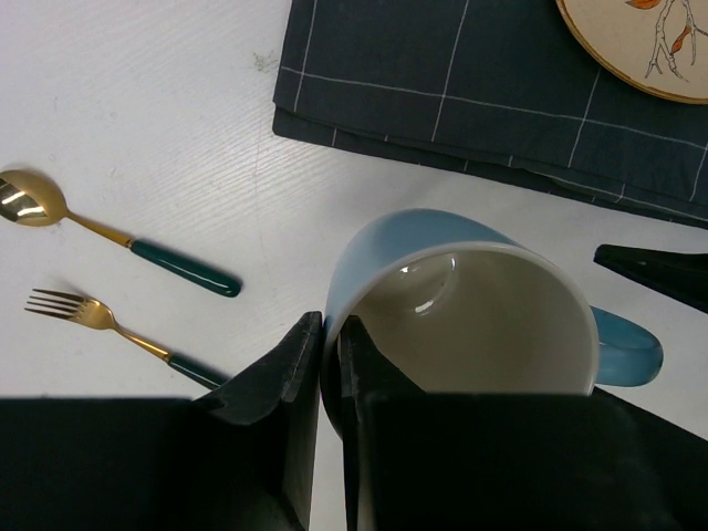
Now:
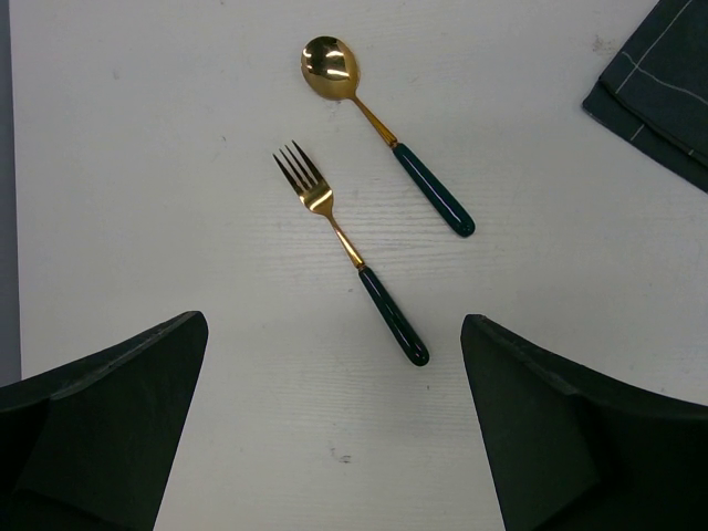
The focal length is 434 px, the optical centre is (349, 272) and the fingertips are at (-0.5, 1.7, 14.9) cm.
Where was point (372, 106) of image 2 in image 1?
[90, 214]
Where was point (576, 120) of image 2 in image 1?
[277, 144]
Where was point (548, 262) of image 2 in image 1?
[317, 282]
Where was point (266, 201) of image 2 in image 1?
[55, 338]
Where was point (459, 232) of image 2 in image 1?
[230, 295]
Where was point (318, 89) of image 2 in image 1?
[29, 223]
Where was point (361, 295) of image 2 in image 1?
[183, 377]
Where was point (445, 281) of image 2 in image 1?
[243, 335]
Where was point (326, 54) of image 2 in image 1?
[3, 202]
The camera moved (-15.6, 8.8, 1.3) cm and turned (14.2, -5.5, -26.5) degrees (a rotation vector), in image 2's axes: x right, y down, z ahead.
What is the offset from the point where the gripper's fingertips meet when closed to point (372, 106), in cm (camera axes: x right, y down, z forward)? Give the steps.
In image 1: (90, 214)
Lens distortion: small
With the camera's turn undone = (90, 214) rotated by (-14.2, 5.5, 26.5) degrees = (174, 226)
Disparity in x = 174 − 372 = -198 px
Pixels from centre = 174 − 349 = -175 px
Depth = (focal length × move right − pixels from centre × move ahead) ÷ disparity = (434 × (-15.6) − (-175) × 1.3) ÷ (-198) = (-6770.4 − (-227.5)) ÷ (-198) = -6542.9 ÷ (-198) = 33.0 cm
Right of the camera = (x − centre x) × depth ÷ focal length = (372 − 349) × 33.0 ÷ 434 = 1.7 cm
Down from the camera = (y − centre y) × depth ÷ focal length = (106 − 272) × 33.0 ÷ 434 = -12.6 cm
From the fingertips = (right, down, depth) − fingertips = (1.7, -12.6, 33.0) − (-0.5, 1.7, 14.9) = (2.2, -14.3, 18.1) cm
Between the fingers? no
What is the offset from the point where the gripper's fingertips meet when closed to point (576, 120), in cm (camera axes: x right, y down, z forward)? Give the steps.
In image 1: (277, 144)
Lens distortion: small
With the camera's turn undone = (277, 144) rotated by (-14.2, 5.5, 26.5) degrees = (358, 244)
Disparity in x = 358 − 576 = -218 px
Pixels from centre = 358 − 349 = 9 px
Depth = (focal length × move right − pixels from centre × move ahead) ÷ disparity = (434 × (-15.6) − 9 × 1.3) ÷ (-218) = (-6770.4 − 11.7) ÷ (-218) = -6782.1 ÷ (-218) = 31.1 cm
Right of the camera ≈ 16.5 cm
Down from the camera ≈ -11.1 cm
From the fingertips = (right, down, depth) − fingertips = (16.5, -11.1, 31.1) − (-0.5, 1.7, 14.9) = (17.0, -12.8, 16.2) cm
Between the fingers? no
